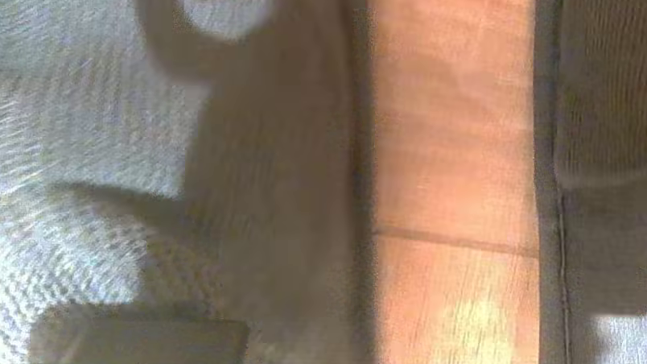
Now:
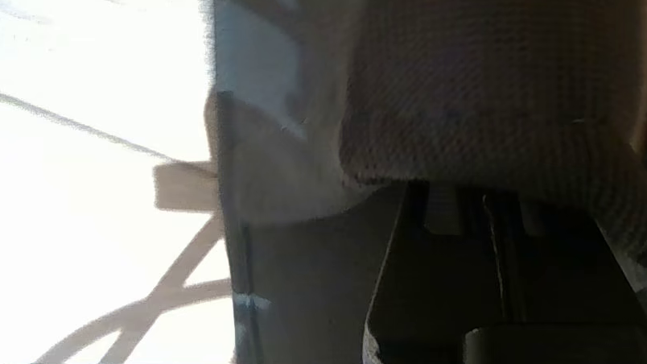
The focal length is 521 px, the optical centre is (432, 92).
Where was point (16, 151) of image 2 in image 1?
out of view
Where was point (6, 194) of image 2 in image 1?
out of view
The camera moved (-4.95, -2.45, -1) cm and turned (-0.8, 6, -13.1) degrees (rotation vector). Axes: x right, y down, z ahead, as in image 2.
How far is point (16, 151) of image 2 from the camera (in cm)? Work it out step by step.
In image 1: out of view, so can't triangulate
Depth by eye ≈ 12.6 cm
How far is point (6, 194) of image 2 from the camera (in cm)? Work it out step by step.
In image 1: out of view, so can't triangulate
Depth by eye ≈ 12.7 cm
